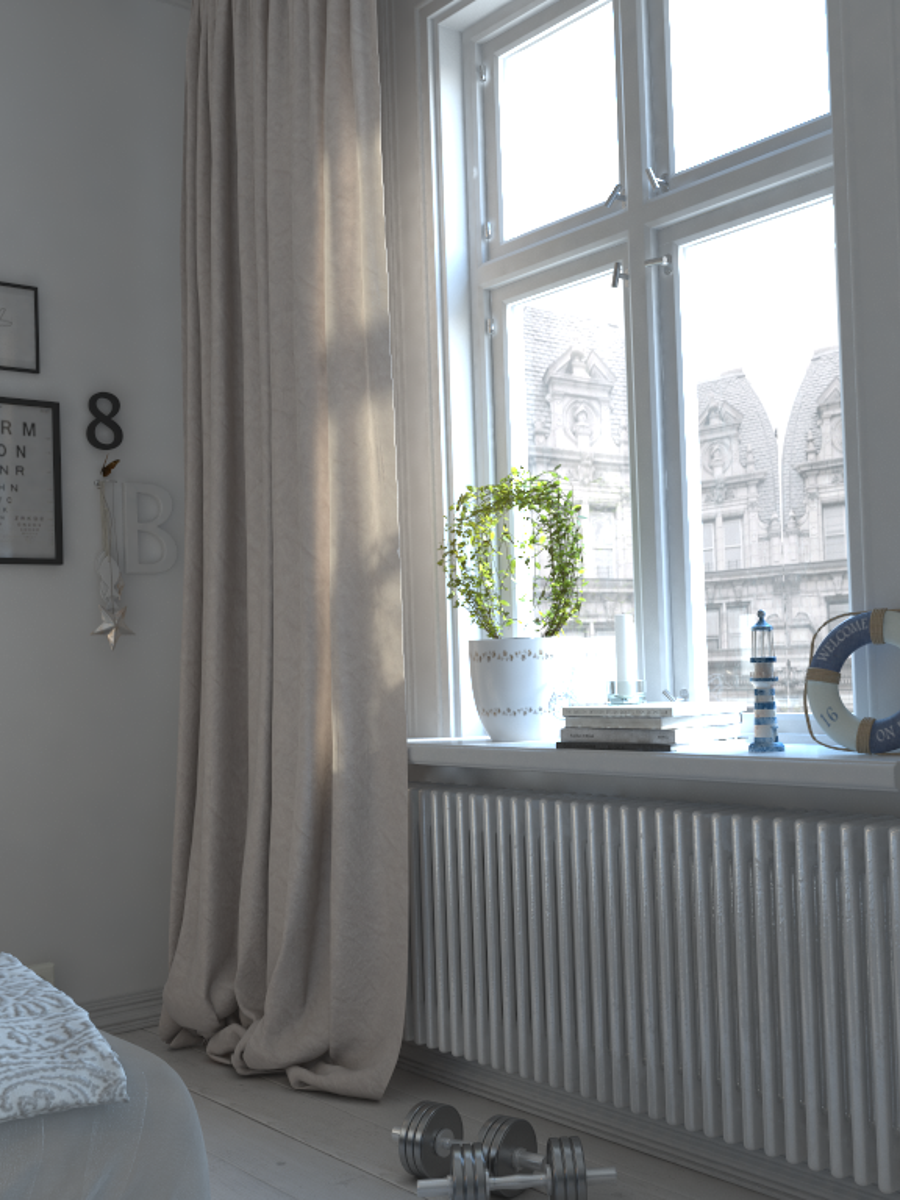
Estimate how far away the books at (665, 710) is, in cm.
252.5
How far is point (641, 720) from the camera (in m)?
2.517
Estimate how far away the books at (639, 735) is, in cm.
253.9
